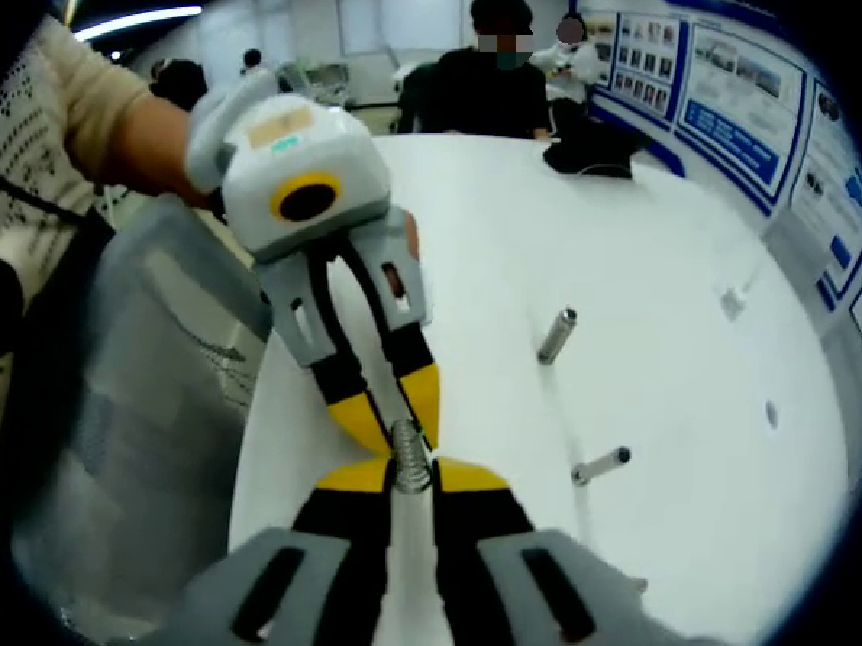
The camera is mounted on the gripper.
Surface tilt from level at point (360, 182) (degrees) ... 64
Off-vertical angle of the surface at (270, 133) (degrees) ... 65
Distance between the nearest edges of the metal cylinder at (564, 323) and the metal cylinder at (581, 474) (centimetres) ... 9
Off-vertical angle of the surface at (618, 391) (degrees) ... 90
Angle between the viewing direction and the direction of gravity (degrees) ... 38
